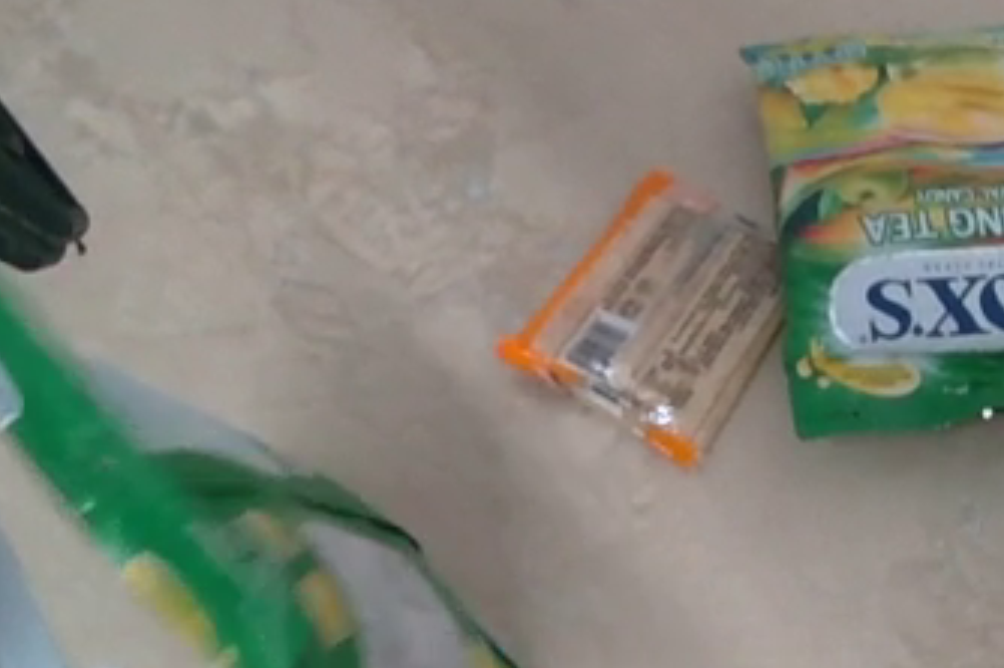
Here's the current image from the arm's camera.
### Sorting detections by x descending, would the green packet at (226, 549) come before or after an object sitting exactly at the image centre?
after

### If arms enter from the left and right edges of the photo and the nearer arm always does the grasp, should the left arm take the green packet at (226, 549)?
yes

